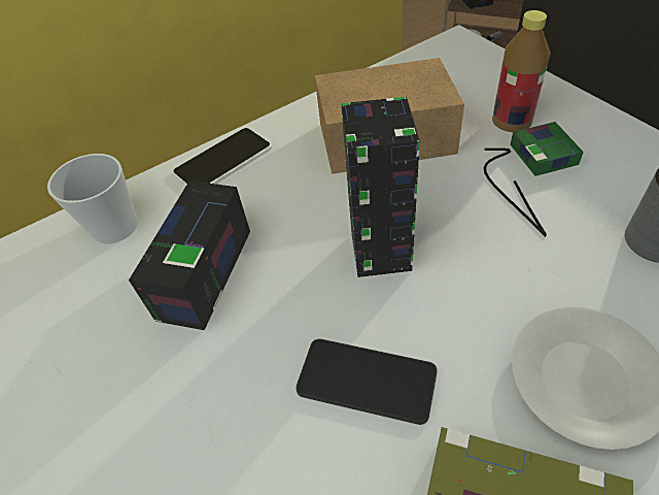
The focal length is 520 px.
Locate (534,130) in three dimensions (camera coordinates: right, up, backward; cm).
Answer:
(31.0, 17.6, -77.1)

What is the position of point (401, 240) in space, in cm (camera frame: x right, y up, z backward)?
(8.4, 0.8, -60.9)

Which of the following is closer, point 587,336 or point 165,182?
point 587,336

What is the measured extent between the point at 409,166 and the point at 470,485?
0.990 ft

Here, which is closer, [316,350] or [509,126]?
[316,350]

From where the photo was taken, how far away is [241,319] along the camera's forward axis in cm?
63.4

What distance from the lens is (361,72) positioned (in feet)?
2.582

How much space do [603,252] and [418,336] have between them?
27.2 cm

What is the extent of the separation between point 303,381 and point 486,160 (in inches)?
17.15

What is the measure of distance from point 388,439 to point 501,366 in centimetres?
14.9

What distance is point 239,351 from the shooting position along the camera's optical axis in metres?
0.607

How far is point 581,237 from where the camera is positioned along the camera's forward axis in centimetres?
66.7

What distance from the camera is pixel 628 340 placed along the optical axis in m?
0.553

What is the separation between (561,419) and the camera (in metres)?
0.510

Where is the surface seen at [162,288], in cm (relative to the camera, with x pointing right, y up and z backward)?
(-17.9, -4.4, -57.3)

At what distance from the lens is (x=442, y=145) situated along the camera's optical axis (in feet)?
2.534

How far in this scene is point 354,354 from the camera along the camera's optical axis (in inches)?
22.89

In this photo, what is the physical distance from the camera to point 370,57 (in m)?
1.204

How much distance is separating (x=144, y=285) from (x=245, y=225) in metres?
0.169

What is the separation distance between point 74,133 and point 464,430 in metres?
0.792
